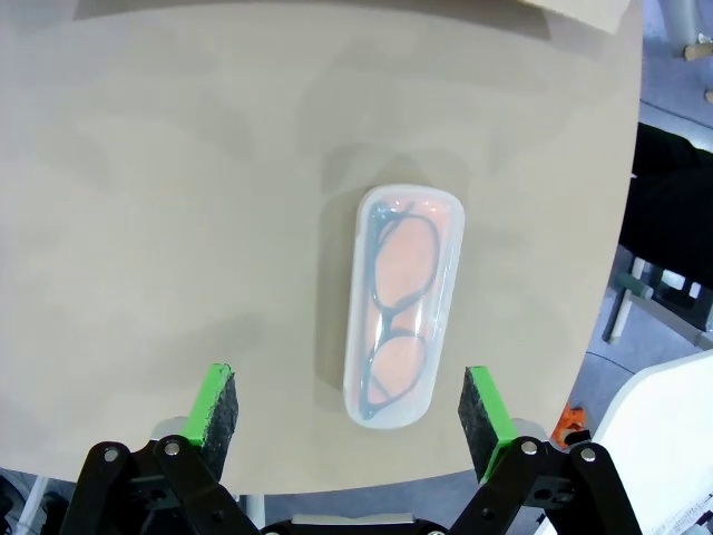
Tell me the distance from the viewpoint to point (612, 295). 144.7 centimetres
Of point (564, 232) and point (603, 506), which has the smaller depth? point (603, 506)
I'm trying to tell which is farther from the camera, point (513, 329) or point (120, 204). point (513, 329)
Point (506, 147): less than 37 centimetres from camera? yes
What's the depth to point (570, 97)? 23.1 centimetres
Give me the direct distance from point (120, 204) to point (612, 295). 173.1 centimetres
